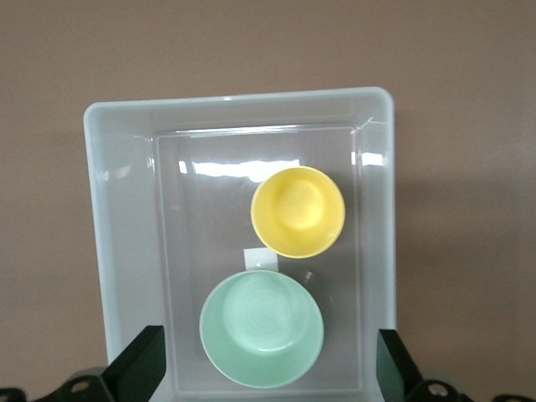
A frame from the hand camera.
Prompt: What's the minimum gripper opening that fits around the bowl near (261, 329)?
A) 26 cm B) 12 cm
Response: B

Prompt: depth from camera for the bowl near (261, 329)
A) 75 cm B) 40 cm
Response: B

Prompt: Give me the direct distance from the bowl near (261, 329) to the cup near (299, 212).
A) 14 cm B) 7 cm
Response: A

